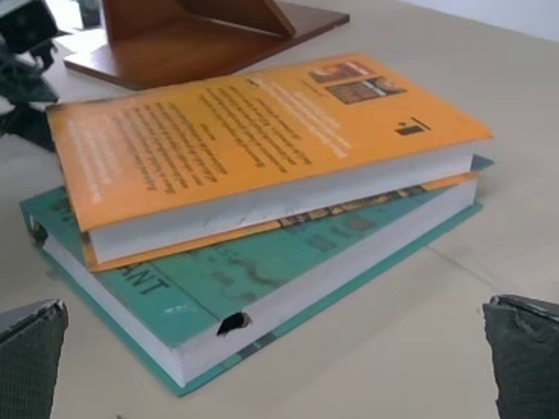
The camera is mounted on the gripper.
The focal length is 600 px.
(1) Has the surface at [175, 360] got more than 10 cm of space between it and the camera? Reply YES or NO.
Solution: YES.
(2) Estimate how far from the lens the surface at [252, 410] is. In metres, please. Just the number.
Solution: 0.249
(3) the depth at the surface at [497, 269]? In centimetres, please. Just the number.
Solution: 32.8
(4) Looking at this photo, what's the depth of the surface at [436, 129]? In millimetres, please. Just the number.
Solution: 353
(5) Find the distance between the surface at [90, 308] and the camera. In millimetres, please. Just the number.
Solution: 309
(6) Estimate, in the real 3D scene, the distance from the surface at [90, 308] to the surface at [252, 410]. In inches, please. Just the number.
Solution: 4.5
